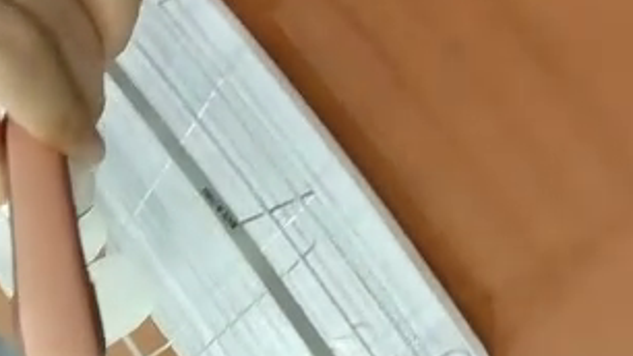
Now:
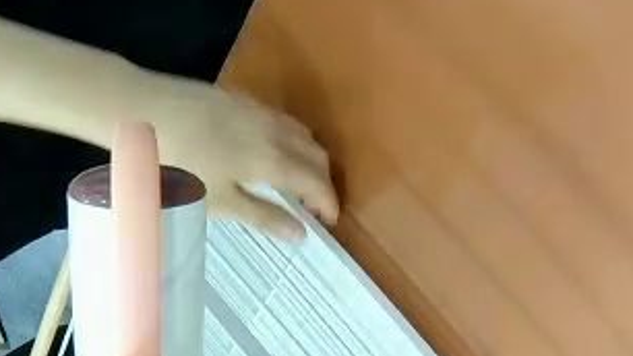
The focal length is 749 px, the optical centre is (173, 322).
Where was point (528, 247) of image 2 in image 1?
[447, 65]
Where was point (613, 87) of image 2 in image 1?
out of view
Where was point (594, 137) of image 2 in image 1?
out of view
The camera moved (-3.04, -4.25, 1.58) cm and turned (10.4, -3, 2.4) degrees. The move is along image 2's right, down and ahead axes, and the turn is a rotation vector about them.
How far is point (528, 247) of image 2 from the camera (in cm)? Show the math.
Match in image 1: (447, 65)
Lens distortion: too large to triangulate
Depth by eye: about 42.3 cm
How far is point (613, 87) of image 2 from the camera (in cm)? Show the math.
Match in image 1: out of view, so can't triangulate
Depth by eye: about 34.5 cm
